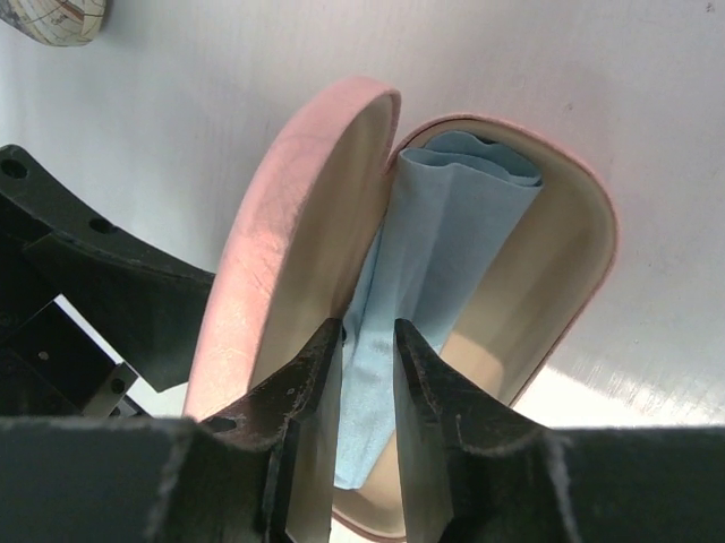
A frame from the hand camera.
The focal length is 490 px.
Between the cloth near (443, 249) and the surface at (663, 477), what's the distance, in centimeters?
Around 10.1 cm.

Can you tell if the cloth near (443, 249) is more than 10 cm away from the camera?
Yes

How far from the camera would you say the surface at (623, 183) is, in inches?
Depth: 4.7 in.

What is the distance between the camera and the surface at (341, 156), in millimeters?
Its depth is about 104 mm.

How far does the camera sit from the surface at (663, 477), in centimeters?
3.1 cm from the camera.

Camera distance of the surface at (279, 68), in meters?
Depth: 0.167 m.

